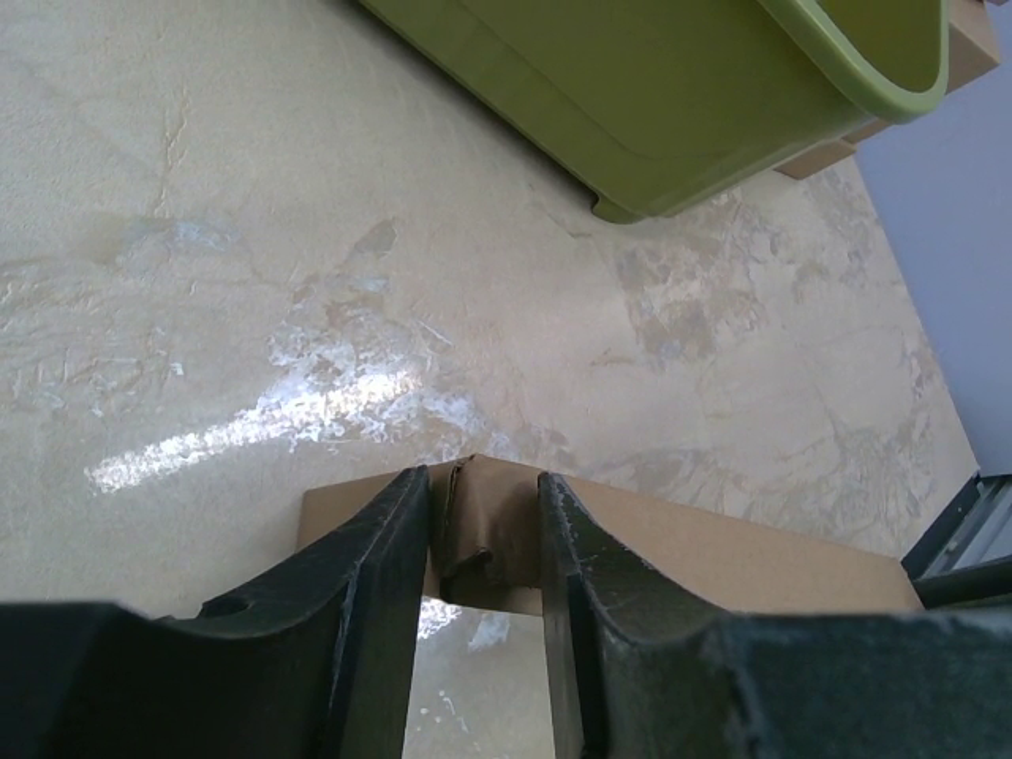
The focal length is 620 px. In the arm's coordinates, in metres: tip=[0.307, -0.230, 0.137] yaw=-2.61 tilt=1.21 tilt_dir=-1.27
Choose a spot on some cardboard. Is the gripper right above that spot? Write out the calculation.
Cardboard: at (743, 565)
Going straight down, the gripper lands at: (482, 486)
Gap right in the image: about 0.085 m
Gap up in the image: about -0.019 m
Image right, in the arm's axes = (cos(yaw), sin(yaw)) = (cos(-2.61), sin(-2.61)) = (-0.862, -0.507)
Image up, in the arm's axes = (-sin(yaw), cos(yaw)) = (0.507, -0.862)
Move = gap right * image right + gap up * image up = 0.085 * (-0.862, -0.507) + (-0.019) * (0.507, -0.862) = (-0.083, -0.027) m
Goal = tip + move = (0.307, -0.230) + (-0.083, -0.027) = (0.224, -0.257) m
Length of the move = sqrt((-0.083)^2 + (-0.027)^2) = 0.087 m
Lined up (within 0.02 m)? 0.087 >= 0.02, so no
